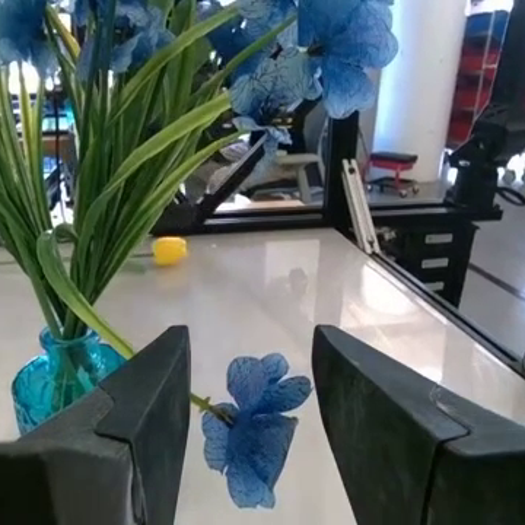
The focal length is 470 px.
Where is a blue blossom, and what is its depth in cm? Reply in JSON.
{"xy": [343, 26], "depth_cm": 12.3}
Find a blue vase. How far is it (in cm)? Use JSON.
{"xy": [64, 372], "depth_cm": 23.0}
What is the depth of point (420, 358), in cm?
40.8
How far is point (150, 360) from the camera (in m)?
0.09
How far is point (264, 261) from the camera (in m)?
0.63
